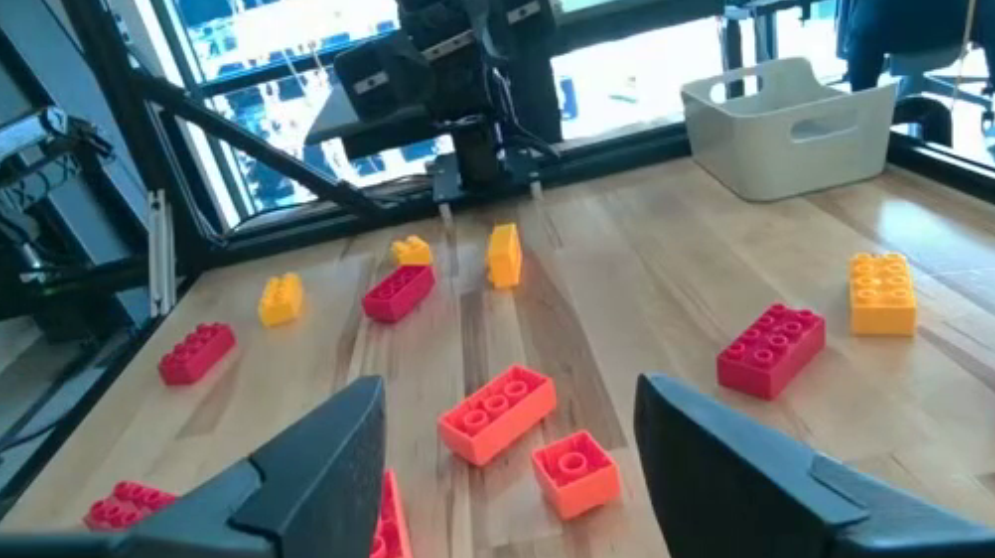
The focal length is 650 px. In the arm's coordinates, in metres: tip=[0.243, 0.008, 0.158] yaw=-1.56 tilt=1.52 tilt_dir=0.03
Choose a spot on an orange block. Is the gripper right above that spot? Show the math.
Orange block: pixel (499, 412)
Spot straight below the gripper: below the picture
Error right in the picture ≈ -0.022 m
Error up in the picture ≈ 0.210 m
Picture right, in the arm's axes = (cos(yaw), sin(yaw)) = (cos(-1.56), sin(-1.56)) = (0.011, -1.000)
Picture up, in the arm's axes = (-sin(yaw), cos(yaw)) = (1.000, 0.011)
Move = error right × picture right + error up × picture up = -0.022 × (0.011, -1.000) + 0.210 × (1.000, 0.011) = (0.210, 0.024) m
New position = tip + move = (0.243, 0.008) + (0.210, 0.024) = (0.453, 0.032) m
Distance to move = √(0.210² + 0.024²) = 0.211 m
Lined up (within 0.02 m)? 0.211 ≥ 0.02, so no
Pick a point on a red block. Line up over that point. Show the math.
Red block: pixel (777, 346)
Spot straight below the gripper: below the picture
Error right in the picture ≈ 0.136 m
Error up in the picture ≈ 0.223 m
Picture right, in the arm's axes = (cos(yaw), sin(yaw)) = (cos(-1.56), sin(-1.56)) = (0.011, -1.000)
Picture up, in the arm's axes = (-sin(yaw), cos(yaw)) = (1.000, 0.011)
Move = error right × picture right + error up × picture up = 0.136 × (0.011, -1.000) + 0.223 × (1.000, 0.011) = (0.224, -0.134) m
New position = tip + move = (0.243, 0.008) + (0.224, -0.134) = (0.467, -0.126) m
Distance to move = √(0.224² + (-0.134)²) = 0.261 m
Already lined up (within 0.02 m)? 0.261 ≥ 0.02, so no
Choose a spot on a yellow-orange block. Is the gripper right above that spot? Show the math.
Yellow-orange block: pixel (884, 300)
Spot straight below the gripper: below the picture
Error right in the picture ≈ 0.209 m
Error up in the picture ≈ 0.246 m
Picture right, in the arm's axes = (cos(yaw), sin(yaw)) = (cos(-1.56), sin(-1.56)) = (0.011, -1.000)
Picture up, in the arm's axes = (-sin(yaw), cos(yaw)) = (1.000, 0.011)
Move = error right × picture right + error up × picture up = 0.209 × (0.011, -1.000) + 0.246 × (1.000, 0.011) = (0.248, -0.206) m
New position = tip + move = (0.243, 0.008) + (0.248, -0.206) = (0.491, -0.198) m
Distance to move = √(0.248² + (-0.206)²) = 0.322 m
Lined up (within 0.02 m)? 0.322 ≥ 0.02, so no
